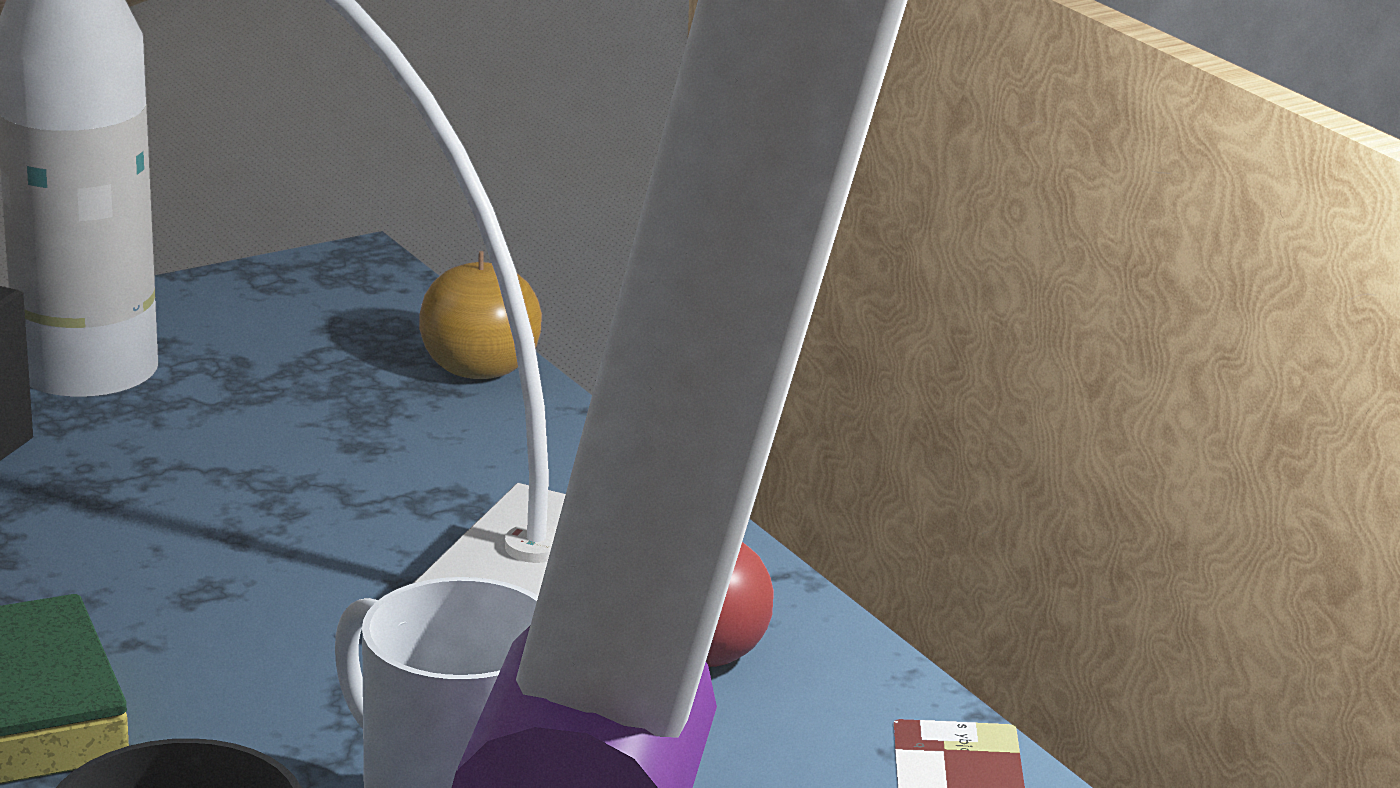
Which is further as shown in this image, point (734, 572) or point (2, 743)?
point (734, 572)

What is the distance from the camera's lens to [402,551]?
4.485 ft

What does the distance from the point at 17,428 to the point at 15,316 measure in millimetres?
61

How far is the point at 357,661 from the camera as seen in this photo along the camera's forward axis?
118.6 cm

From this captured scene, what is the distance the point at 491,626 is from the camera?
116.4 centimetres

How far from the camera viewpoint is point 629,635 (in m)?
0.917

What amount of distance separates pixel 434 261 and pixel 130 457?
2.333m

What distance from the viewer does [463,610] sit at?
1.163 m

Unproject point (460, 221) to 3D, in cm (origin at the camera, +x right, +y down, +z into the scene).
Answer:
(-32.8, -23.6, 389.0)

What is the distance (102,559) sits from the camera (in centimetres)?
134.8

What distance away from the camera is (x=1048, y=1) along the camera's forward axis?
1480 mm

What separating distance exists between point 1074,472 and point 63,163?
56.0cm

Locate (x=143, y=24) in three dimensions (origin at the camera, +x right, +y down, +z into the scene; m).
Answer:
(-0.894, -0.594, 4.559)

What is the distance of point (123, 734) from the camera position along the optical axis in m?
1.189

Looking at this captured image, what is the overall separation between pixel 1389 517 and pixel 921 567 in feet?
1.323

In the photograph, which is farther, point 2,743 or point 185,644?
point 185,644

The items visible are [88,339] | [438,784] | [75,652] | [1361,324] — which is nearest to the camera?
[438,784]
